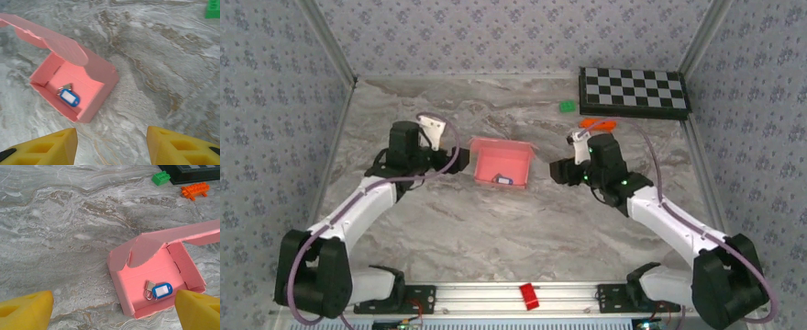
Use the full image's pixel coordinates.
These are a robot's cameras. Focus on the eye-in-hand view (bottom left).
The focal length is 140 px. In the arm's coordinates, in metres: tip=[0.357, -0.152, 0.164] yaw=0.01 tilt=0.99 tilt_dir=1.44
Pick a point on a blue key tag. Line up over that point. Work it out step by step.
Blue key tag: pixel (161, 290)
Spot straight below the gripper: (95, 314)
Offset right in the picture ≈ 0.120 m
Offset up in the picture ≈ 0.041 m
Picture right, in the arm's axes = (cos(yaw), sin(yaw)) = (cos(0.01), sin(0.01)) = (1.000, 0.010)
Picture up, in the arm's axes = (-sin(yaw), cos(yaw)) = (-0.010, 1.000)
Move = offset right × picture right + offset up × picture up = 0.120 × (1.000, 0.010) + 0.041 × (-0.010, 1.000) = (0.120, 0.042) m
New position = tip + move = (0.357, -0.152) + (0.120, 0.042) = (0.477, -0.110) m
Distance to move = √(0.120² + 0.042²) = 0.127 m
Lined up before moving (within 0.02 m)? 0.127 ≥ 0.02, so no
